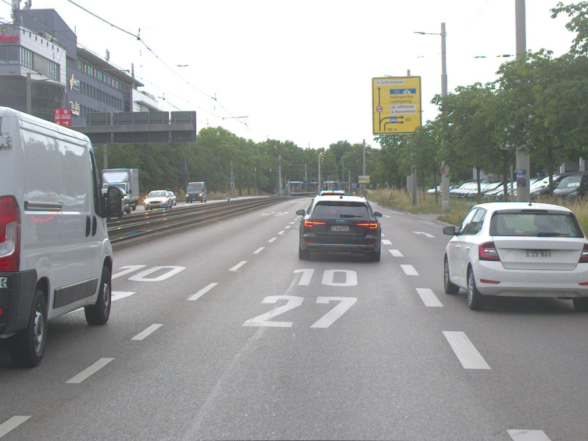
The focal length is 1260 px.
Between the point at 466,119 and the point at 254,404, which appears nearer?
the point at 254,404

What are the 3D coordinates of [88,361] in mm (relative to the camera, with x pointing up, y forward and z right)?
(-1271, 11472, -1869)

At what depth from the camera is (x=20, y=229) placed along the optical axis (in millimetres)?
9695

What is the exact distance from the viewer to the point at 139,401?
371 inches

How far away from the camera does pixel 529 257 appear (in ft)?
51.9

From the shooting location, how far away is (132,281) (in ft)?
67.3

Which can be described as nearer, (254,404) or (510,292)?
(254,404)

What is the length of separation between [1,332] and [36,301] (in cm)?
34

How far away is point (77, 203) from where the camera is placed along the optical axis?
39.3ft

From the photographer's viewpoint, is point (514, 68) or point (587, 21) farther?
point (514, 68)

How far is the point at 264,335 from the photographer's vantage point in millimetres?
13914

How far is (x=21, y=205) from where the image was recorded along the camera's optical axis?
9.77 m

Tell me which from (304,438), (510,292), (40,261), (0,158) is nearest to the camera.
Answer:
(304,438)

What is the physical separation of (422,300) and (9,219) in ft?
32.2

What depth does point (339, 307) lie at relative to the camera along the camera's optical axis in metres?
17.1

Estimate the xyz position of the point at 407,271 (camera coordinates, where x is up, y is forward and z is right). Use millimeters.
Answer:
(-971, 24027, 2157)

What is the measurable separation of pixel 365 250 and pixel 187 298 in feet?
28.3

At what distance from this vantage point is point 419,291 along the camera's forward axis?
64.8ft

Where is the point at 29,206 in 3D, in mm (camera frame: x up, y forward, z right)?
(112, 9932, -2082)

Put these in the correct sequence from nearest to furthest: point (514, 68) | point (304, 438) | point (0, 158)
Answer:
point (304, 438), point (0, 158), point (514, 68)

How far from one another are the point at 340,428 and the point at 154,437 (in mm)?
1311

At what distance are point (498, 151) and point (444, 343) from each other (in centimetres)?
3402

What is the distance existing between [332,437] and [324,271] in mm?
15265
